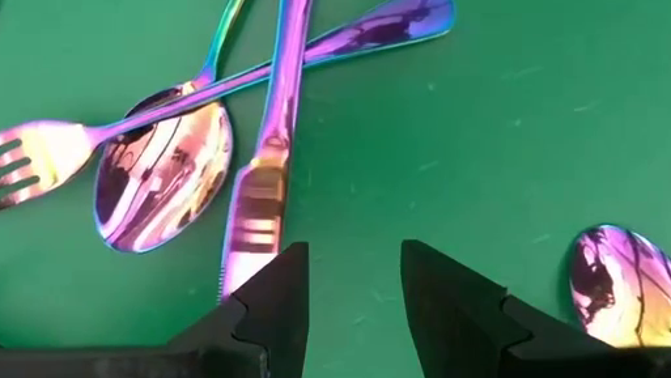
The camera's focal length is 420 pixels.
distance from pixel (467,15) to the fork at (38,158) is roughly 6.7 inches
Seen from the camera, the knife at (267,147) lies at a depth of 6.5 inches.
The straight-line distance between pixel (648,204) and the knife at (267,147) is 6.3 inches.
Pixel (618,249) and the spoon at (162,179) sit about 7.3 inches from each other.
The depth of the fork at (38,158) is 6.0 inches.
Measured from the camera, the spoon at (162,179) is 6.3 inches away.
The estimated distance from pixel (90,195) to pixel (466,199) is 6.0 inches.
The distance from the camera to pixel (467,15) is 6.3 inches.
